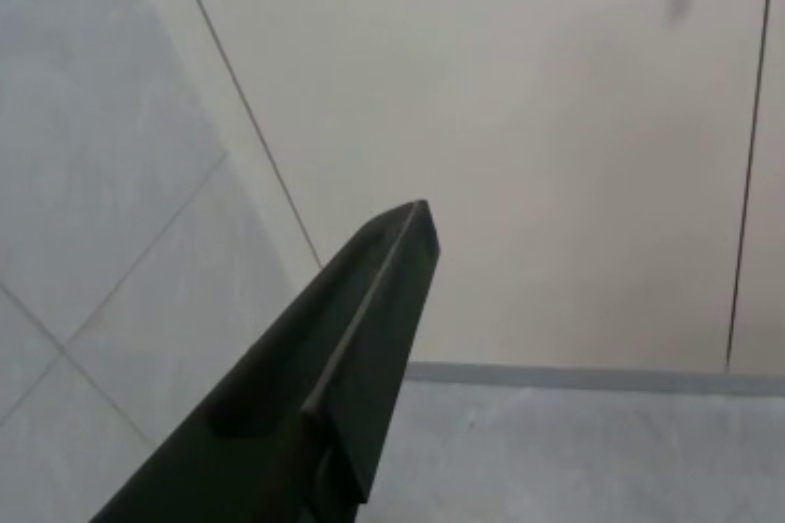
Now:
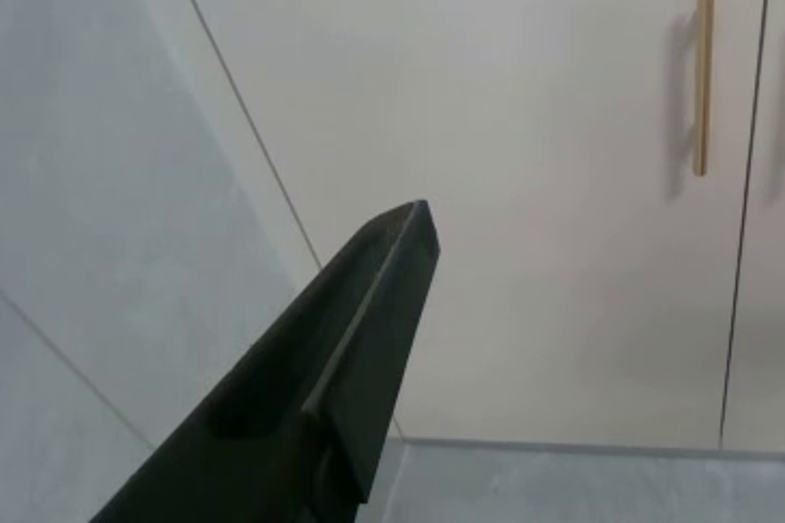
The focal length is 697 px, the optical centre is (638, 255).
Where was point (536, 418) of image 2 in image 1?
[516, 333]
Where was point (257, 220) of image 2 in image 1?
[177, 58]
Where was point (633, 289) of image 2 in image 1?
[628, 153]
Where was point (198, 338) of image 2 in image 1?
[91, 180]
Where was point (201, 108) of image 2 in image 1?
out of view
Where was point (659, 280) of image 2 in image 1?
[659, 140]
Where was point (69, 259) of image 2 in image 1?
out of view
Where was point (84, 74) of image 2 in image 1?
out of view
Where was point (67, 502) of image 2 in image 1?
out of view
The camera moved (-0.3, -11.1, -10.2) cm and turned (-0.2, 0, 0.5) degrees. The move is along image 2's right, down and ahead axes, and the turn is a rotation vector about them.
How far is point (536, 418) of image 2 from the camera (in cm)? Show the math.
Match in image 1: (516, 333)
Lens distortion: small
Without the rotation = (516, 333) rotated by (0.2, 0, -0.5) degrees = (517, 332)
Parallax in y = 332 - 418 = -86 px
Pixels from centre = 332 - 255 = 77 px
Depth = (focal length · move down - pixels from centre · move ahead) / parallax = (697 · (-11.1) - 77 · (-10.2)) / (-86) = (-7736.7 - (-785.4)) / (-86) = -6951.3 / (-86) = 80.8 cm
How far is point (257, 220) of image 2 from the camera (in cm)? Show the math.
Match in image 1: (177, 58)
Lens distortion: small
Without the rotation = (177, 58) rotated by (0.2, 0, -0.5) degrees = (175, 59)
Parallax in y = 59 - 220 = -161 px
Pixels from centre = 59 - 255 = -196 px
Depth = (focal length · move down - pixels from centre · move ahead) / parallax = (697 · (-11.1) - (-196) · (-10.2)) / (-161) = (-7736.7 - 1999.2) / (-161) = -9735.9 / (-161) = 60.5 cm
